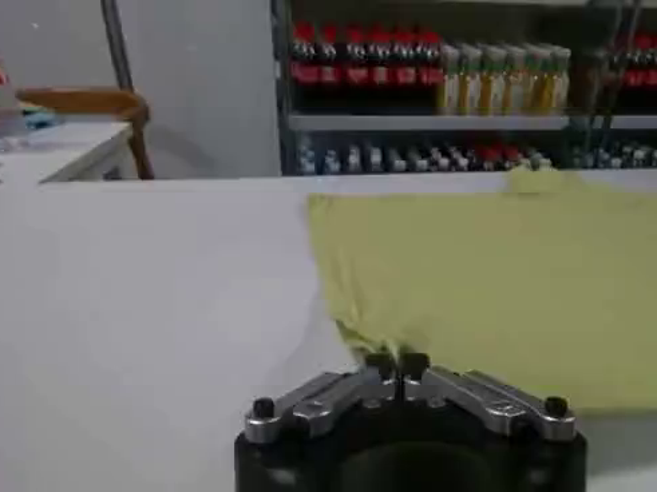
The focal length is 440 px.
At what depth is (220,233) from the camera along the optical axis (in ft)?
1.674

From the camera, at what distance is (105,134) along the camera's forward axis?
0.913 metres

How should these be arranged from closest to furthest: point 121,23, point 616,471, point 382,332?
1. point 616,471
2. point 382,332
3. point 121,23

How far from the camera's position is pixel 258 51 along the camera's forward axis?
69.55 inches

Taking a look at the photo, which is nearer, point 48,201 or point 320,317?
point 320,317

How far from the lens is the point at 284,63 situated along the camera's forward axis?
3.890 ft

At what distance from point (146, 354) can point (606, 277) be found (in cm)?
41.4

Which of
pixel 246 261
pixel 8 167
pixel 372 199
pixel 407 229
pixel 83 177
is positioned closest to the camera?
pixel 246 261

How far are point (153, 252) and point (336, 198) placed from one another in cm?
23.6

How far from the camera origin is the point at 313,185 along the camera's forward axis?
645 millimetres

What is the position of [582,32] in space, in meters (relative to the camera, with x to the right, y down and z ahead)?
(0.783, -0.658, 1.291)

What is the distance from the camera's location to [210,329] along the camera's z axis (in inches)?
14.13

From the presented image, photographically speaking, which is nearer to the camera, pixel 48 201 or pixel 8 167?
pixel 48 201

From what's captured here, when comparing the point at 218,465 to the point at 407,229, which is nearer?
the point at 218,465

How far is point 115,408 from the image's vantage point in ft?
0.954

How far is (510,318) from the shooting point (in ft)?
1.168

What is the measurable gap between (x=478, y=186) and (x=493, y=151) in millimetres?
887

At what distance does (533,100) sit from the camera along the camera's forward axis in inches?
53.92

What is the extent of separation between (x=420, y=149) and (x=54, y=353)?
1.412 m

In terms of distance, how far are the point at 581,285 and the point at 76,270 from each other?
1.580 feet

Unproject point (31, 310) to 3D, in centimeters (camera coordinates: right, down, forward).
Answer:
(-24.6, 5.4, 38.9)

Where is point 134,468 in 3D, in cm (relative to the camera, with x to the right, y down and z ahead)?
(-10.6, 12.3, 25.1)

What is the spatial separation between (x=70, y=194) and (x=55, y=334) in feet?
1.075
